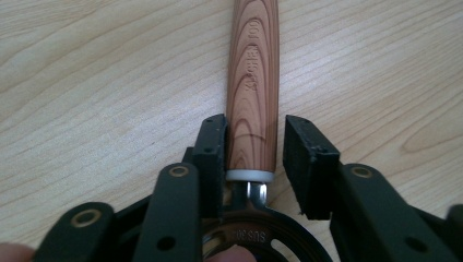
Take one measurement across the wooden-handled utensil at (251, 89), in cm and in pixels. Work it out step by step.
Actual size ~ 2.0 cm
Edges: (228, 89), (278, 90)
Size in the image = sqrt((278 - 228)**2 + (90 - 89)**2) = 50 px
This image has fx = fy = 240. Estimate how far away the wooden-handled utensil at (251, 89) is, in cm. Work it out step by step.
Depth = focal length * actual size / size in the image = 240 * 2.0 / 50 = 9.6 cm
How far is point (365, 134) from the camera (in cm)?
12.1
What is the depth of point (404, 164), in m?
0.12
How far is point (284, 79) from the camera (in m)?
0.12
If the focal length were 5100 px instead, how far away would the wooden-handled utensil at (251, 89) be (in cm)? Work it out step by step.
Depth = focal length * actual size / size in the image = 5100 * 2.0 / 50 = 204.0 cm
